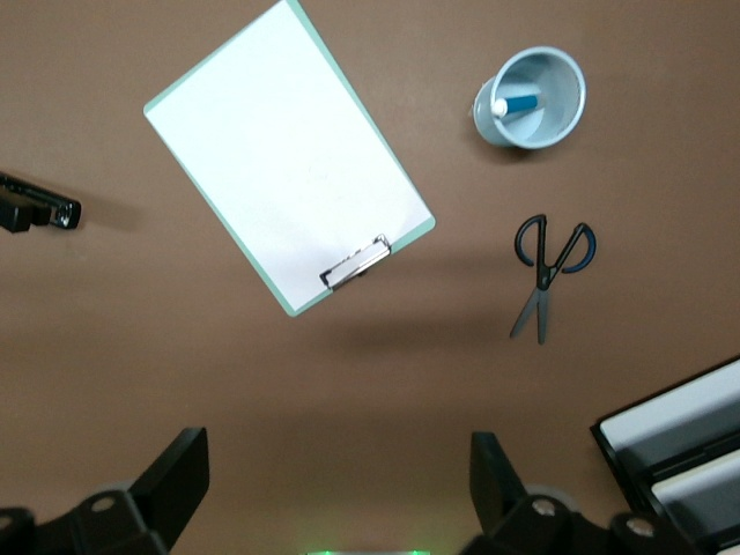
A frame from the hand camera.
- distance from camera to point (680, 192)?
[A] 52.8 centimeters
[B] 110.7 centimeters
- A
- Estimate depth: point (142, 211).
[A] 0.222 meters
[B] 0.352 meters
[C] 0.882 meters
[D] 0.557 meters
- D
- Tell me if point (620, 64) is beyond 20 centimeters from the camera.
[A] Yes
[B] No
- A
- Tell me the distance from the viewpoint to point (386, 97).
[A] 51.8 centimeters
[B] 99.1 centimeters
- A
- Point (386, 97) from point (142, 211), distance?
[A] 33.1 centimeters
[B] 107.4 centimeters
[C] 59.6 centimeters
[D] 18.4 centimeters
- A
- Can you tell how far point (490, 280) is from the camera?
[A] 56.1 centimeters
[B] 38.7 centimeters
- A
